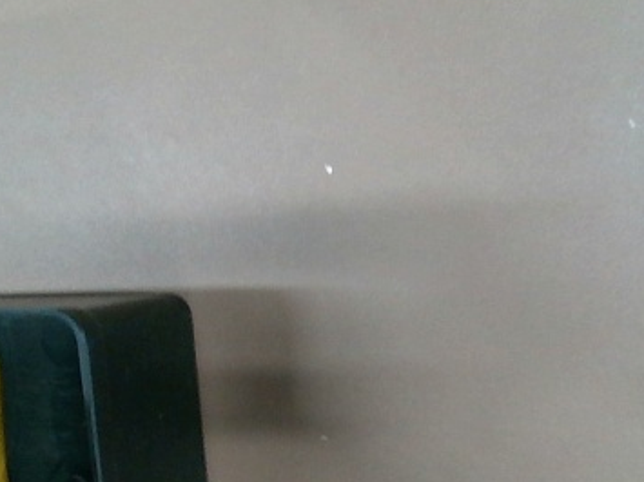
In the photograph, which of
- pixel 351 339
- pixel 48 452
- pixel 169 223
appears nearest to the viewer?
pixel 351 339

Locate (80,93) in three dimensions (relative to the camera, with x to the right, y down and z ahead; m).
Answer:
(-0.132, -0.080, 0.389)

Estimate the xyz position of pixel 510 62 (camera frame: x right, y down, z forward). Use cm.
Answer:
(8.2, -7.7, 31.2)

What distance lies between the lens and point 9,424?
0.409 meters

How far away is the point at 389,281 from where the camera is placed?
1.109ft

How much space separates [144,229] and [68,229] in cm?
5.1

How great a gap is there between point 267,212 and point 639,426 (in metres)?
0.200

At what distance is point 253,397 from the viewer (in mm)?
369

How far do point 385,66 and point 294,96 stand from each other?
1.84 inches

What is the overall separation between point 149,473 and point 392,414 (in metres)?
0.120

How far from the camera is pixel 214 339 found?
373 mm

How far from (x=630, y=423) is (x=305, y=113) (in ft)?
0.679

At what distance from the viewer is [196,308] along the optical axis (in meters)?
0.375

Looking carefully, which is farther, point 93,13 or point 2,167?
point 2,167

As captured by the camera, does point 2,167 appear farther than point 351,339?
Yes

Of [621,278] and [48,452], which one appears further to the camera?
[48,452]

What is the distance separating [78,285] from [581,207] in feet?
0.891

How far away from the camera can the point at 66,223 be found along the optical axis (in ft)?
1.312

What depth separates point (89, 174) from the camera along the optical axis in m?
0.391

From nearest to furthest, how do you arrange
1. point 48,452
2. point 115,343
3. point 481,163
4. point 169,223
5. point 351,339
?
1. point 115,343
2. point 481,163
3. point 351,339
4. point 169,223
5. point 48,452

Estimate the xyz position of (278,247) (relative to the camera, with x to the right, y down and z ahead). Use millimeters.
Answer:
(-22, 4, 356)

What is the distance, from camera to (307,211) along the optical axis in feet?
1.147

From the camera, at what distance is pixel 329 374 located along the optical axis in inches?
13.89
